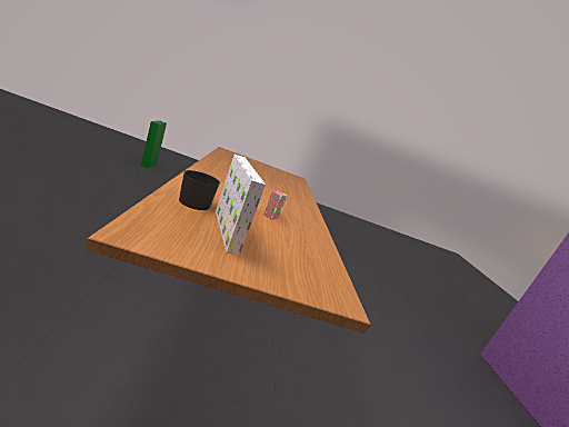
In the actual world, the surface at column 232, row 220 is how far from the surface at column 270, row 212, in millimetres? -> 340
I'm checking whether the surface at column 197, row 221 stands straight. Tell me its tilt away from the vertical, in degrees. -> 90
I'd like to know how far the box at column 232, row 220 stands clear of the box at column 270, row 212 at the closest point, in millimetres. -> 169
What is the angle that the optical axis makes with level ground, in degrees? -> 17
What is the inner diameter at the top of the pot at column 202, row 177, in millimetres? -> 107
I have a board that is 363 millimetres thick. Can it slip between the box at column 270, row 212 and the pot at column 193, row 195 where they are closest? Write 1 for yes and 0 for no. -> 0
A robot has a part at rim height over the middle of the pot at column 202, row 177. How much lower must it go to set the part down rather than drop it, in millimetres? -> 83
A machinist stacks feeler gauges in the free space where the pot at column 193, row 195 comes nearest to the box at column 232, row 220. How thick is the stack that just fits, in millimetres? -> 17
